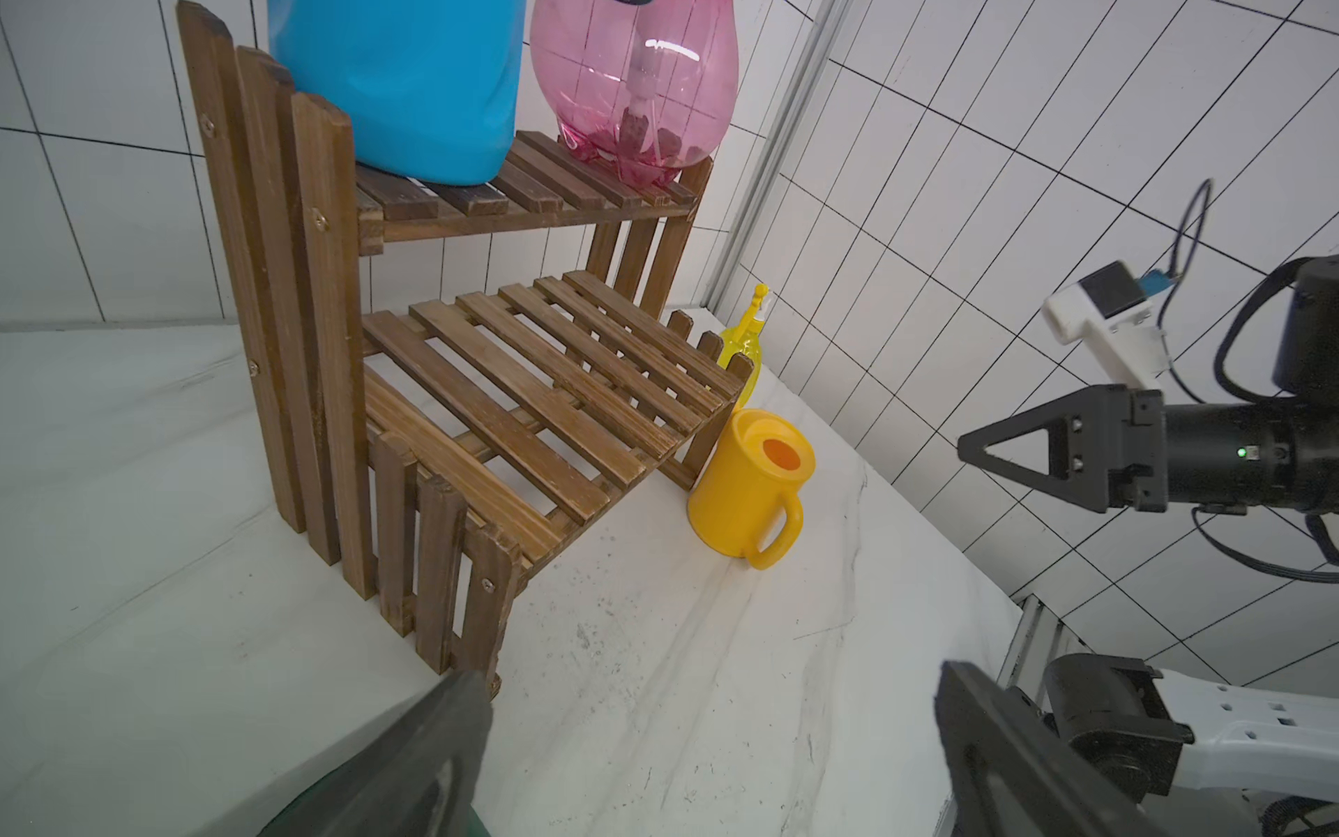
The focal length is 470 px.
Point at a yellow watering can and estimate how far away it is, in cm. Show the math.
Pixel: (760, 466)
Edges: (724, 553), (790, 424)
Size in the image = √((790 − 724)² + (553 − 424)²) = 145 px
Actual size ≈ 14.0 cm
Depth = focal length × actual size ÷ size in the image = 470 × 14.0 ÷ 145 = 45.4 cm
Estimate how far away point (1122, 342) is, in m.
0.28
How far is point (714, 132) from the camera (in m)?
0.34
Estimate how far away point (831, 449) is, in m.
0.72
